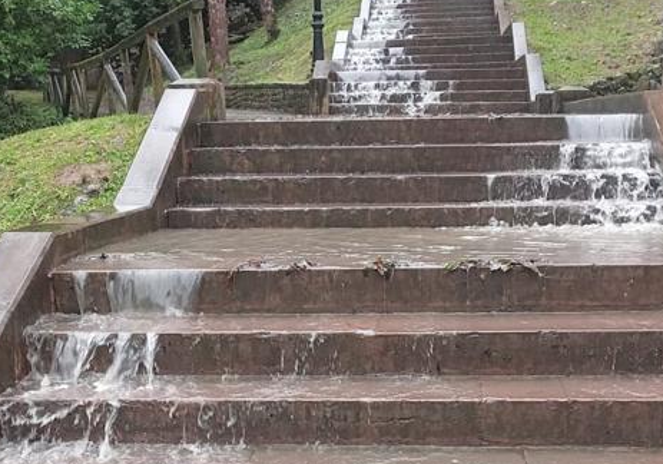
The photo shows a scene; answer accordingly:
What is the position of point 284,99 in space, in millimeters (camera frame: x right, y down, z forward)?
(-895, -2504, 14320)

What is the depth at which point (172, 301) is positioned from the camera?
4.55 metres

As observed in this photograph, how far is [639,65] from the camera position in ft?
43.8

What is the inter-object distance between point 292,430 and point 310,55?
1475 centimetres

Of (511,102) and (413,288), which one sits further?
(511,102)

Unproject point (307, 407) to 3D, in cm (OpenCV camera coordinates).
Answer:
(-12, 87, 370)

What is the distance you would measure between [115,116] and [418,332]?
602 cm

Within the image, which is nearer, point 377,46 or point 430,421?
point 430,421

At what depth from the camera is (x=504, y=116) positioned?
7.44 meters

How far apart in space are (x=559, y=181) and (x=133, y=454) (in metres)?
4.38

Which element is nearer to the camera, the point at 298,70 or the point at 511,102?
the point at 511,102

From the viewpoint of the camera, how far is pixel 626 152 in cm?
690

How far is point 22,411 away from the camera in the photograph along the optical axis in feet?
12.6

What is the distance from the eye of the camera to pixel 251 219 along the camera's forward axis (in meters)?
6.50

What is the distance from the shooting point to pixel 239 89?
15065 millimetres

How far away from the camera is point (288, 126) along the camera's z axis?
24.8 ft

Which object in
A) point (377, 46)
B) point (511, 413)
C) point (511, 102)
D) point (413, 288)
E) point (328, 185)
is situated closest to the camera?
point (511, 413)

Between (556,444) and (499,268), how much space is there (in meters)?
1.11

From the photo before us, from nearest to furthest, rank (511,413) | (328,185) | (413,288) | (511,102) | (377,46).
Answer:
1. (511,413)
2. (413,288)
3. (328,185)
4. (511,102)
5. (377,46)

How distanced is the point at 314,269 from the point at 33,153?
183 inches

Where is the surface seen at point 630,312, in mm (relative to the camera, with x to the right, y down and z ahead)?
(1706, 462, 4253)

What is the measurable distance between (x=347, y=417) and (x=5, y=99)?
10.8 meters

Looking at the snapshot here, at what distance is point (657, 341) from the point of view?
3.88 metres
